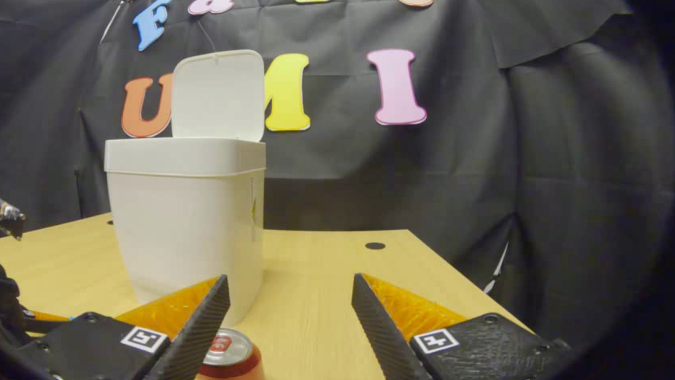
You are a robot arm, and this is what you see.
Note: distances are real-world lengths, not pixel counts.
What's the straight distance from pixel (392, 333) over to pixel (408, 30)? Reply in plain English.
The Euclidean distance from pixel (392, 333) to pixel (408, 30) measures 98 cm.

For my depth test, please say which of pixel (408, 30) and pixel (392, 333) is the farther object. Reply in plain English.
Comparing how far pixel (408, 30) and pixel (392, 333) are from the camera, the farther is pixel (408, 30).

What distance is pixel (294, 173) from the camera at? Reply in plain English.
The camera depth at pixel (294, 173) is 80 cm.

Report the depth value at pixel (474, 11). Reply in plain English.
The z-distance from the camera to pixel (474, 11) is 67 cm.

Say whether pixel (460, 142) is located less than 100 cm from the camera that shot this. Yes or no?
yes

What's the camera depth reading for pixel (308, 127)? Reply in plain English.
Pixel (308, 127) appears at a camera distance of 78 cm.

How much distance separates the camera from pixel (328, 174)? Reply in plain English.
As far as I can tell, pixel (328, 174) is 79 cm from the camera.

